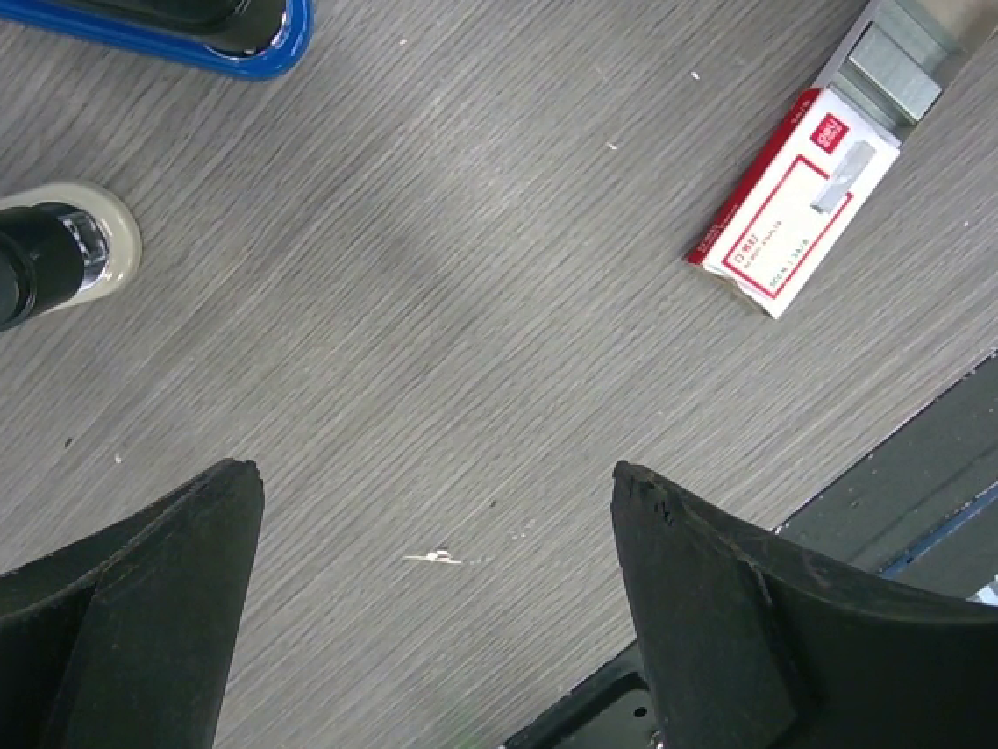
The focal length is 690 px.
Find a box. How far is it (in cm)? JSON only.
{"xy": [928, 18], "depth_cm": 22.7}
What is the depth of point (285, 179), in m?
0.220
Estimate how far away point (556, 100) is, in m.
0.222
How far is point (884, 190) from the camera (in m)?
0.247
